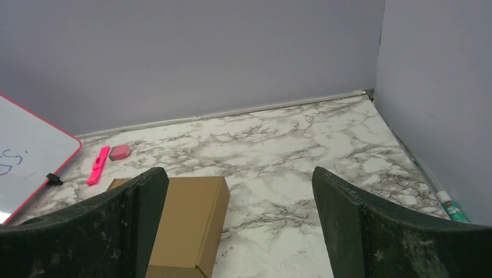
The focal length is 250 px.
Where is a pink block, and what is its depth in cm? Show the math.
Pixel: (120, 152)
Edge pixels: (109, 155), (130, 149)
Apparent span = sqrt((130 - 109)^2 + (155 - 149)^2) = 22 px
Real span: about 6.0 cm
Depth = focal length * real span / apparent span = 250 * 6.0 / 22 = 68.2 cm
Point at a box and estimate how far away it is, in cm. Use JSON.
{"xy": [183, 255], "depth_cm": 39.0}
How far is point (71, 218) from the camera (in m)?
0.073
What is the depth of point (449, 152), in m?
0.457
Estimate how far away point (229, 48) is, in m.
0.689
